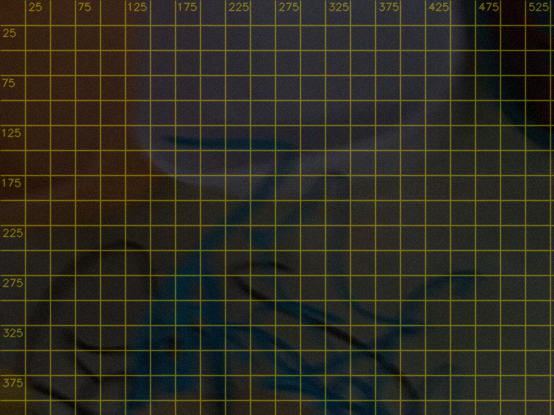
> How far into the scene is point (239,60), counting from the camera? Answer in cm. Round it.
47
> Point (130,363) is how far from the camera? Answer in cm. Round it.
44
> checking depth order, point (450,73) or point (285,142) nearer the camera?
point (450,73)
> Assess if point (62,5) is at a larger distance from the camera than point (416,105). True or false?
True.
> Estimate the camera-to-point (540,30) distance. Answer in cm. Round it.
40
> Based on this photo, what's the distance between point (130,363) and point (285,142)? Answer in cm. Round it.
14
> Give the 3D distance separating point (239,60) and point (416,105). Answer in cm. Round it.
11
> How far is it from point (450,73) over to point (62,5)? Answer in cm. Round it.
30
